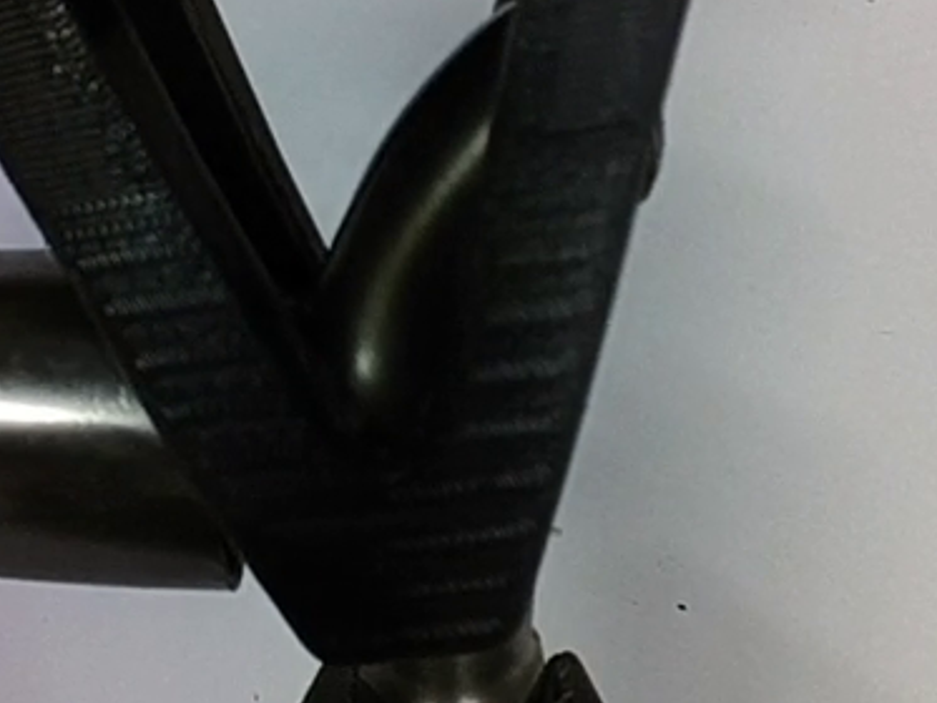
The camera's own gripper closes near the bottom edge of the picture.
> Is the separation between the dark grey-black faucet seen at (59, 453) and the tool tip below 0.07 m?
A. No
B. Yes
B
